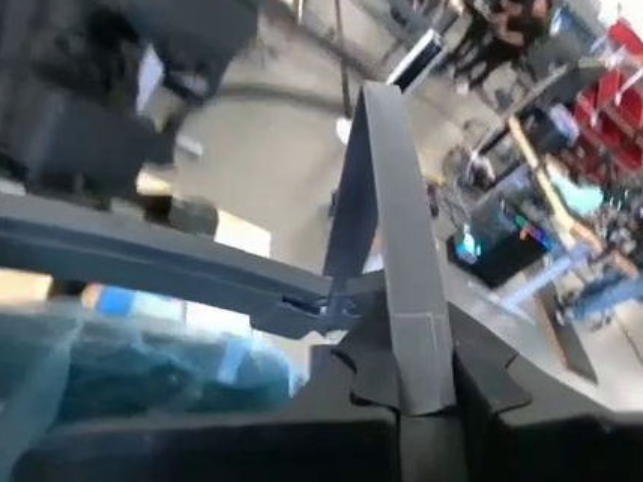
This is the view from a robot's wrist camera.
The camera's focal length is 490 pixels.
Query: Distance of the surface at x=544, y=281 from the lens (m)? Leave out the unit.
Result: 3.28
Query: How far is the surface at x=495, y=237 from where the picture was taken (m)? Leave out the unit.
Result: 3.28
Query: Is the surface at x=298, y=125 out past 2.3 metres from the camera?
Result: Yes.
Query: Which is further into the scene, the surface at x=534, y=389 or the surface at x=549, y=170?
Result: surface at x=549, y=170
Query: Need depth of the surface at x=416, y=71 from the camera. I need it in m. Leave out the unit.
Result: 3.02
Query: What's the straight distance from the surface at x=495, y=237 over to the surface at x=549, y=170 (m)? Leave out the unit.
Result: 0.59
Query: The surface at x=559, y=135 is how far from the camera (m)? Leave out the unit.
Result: 3.30
